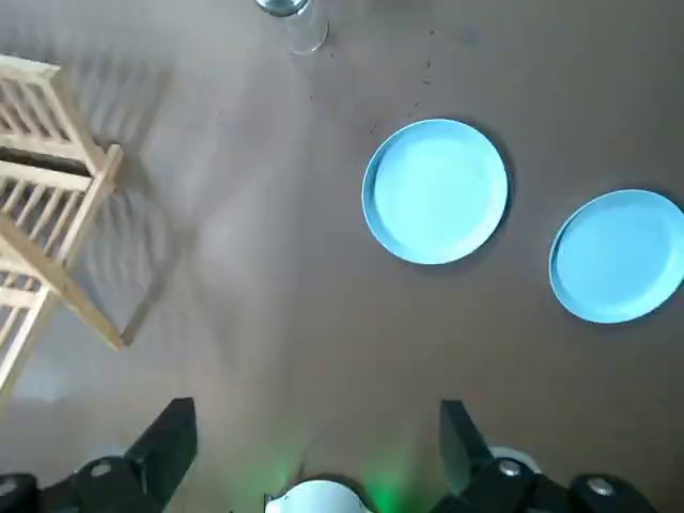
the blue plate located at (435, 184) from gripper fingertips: 434 millimetres
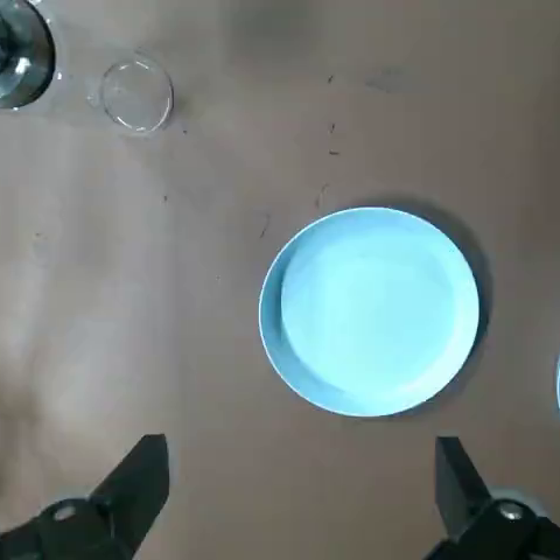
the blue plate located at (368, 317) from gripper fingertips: 249 millimetres
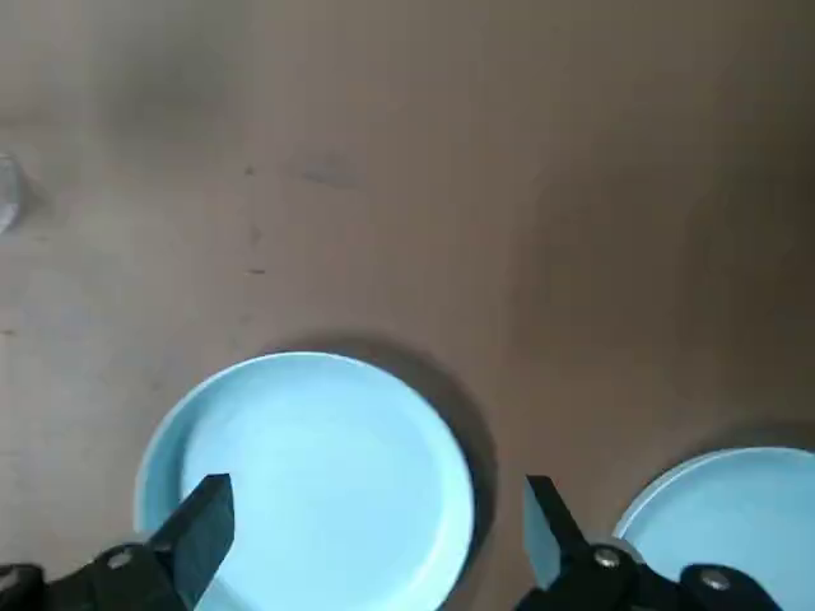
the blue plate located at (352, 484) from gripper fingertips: 145 millimetres
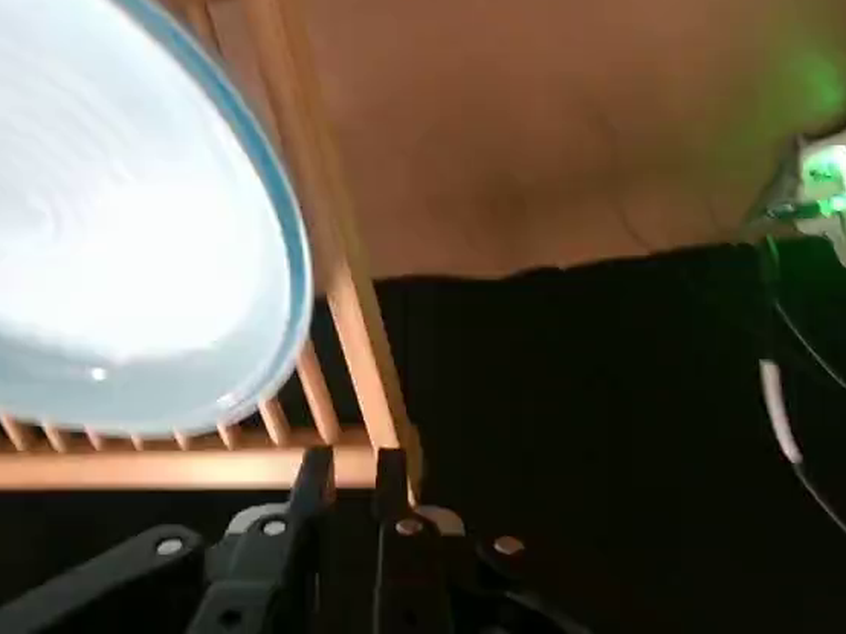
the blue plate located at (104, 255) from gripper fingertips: 116 millimetres
